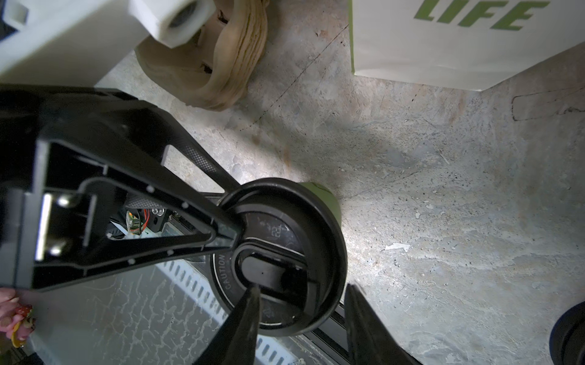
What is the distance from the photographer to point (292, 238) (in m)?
0.104

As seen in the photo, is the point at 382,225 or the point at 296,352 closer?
the point at 382,225

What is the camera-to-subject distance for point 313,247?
100mm

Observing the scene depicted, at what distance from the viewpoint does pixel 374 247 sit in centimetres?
21.1

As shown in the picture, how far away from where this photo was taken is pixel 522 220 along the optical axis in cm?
17.4

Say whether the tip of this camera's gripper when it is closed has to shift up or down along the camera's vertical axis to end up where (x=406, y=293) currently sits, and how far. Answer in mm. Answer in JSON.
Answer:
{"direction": "down", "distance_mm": 56}

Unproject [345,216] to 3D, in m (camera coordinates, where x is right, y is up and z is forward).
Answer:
(0.047, -0.036, 0.217)

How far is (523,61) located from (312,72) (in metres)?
0.155

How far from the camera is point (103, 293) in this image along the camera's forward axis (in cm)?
34.1

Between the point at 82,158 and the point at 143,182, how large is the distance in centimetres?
1.9

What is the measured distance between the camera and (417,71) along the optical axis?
0.507 feet

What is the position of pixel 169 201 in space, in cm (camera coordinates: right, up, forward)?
(-5.9, -0.9, 9.2)

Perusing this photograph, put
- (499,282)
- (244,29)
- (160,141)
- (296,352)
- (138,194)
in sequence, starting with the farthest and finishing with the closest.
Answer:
1. (296,352)
2. (499,282)
3. (244,29)
4. (160,141)
5. (138,194)

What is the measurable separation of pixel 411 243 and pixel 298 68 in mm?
202

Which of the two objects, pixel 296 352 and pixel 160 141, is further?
pixel 296 352

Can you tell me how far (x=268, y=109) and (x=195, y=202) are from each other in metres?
0.158

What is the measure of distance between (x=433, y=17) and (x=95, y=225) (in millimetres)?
176

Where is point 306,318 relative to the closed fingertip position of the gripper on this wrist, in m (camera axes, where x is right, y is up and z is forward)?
(0.004, -0.014, 0.008)

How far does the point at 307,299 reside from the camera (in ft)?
0.326

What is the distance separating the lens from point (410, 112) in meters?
0.191

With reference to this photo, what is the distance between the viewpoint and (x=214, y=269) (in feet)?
0.392

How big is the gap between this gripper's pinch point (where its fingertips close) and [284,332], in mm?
30

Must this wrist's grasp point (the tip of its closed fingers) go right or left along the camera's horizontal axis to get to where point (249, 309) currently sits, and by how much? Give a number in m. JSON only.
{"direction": "left", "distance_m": 0.019}

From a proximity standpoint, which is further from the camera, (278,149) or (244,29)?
(278,149)

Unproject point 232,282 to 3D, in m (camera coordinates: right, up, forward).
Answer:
(-0.039, -0.055, 0.118)

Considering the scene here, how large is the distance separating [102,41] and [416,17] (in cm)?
14.4

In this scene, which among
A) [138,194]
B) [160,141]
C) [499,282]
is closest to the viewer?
[138,194]
